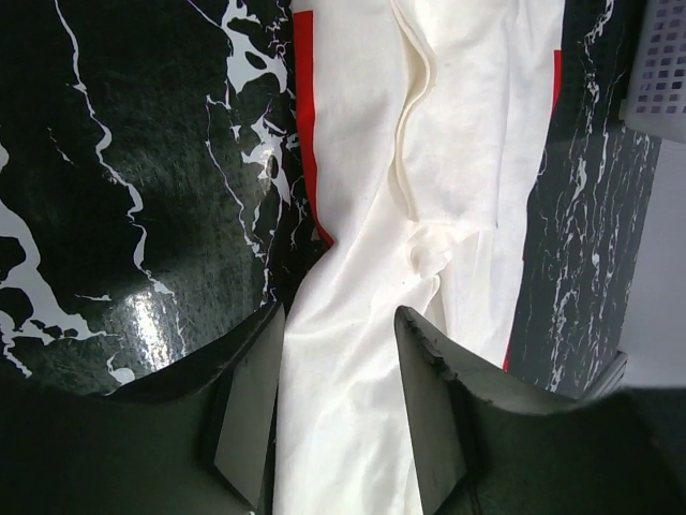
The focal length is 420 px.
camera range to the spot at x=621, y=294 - 62.1 cm
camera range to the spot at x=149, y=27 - 14.0 cm
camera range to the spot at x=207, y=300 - 17.9 cm
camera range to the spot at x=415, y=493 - 31.4 cm
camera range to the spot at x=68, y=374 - 15.0 cm
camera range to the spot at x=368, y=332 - 23.8 cm
